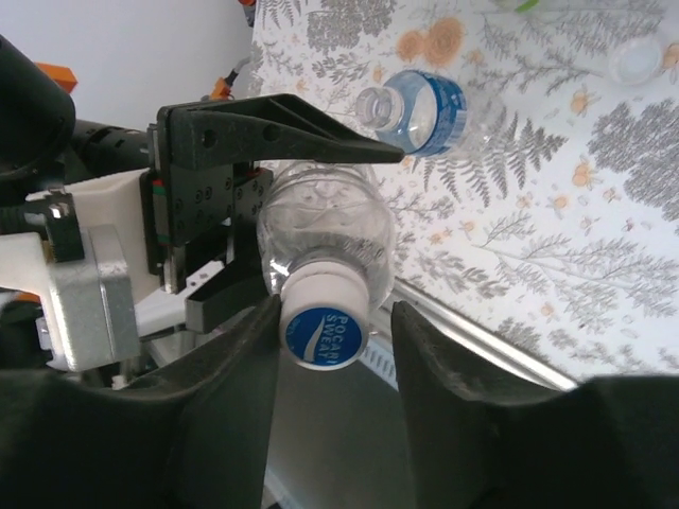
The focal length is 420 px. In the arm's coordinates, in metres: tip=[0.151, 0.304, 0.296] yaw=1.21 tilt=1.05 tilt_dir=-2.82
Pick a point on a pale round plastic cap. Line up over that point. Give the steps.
Pale round plastic cap: pixel (640, 58)
Spot straight below the gripper: (597, 246)
Error right in the picture: about 0.019 m
Error up in the picture: about 0.141 m
Picture right, in the arm's axes = (cos(yaw), sin(yaw)) = (cos(1.21), sin(1.21)) = (0.353, 0.936)
Picture up, in the arm's axes = (-sin(yaw), cos(yaw)) = (-0.936, 0.353)
Move = error right * picture right + error up * picture up = 0.019 * (0.353, 0.936) + 0.141 * (-0.936, 0.353) = (-0.125, 0.068) m
Target = tip + move = (0.151, 0.304) + (-0.125, 0.068) = (0.026, 0.372) m
Length of the move = sqrt((-0.125)^2 + 0.068^2) = 0.142 m
Already lined up (within 0.02 m)? 0.142 >= 0.02, so no
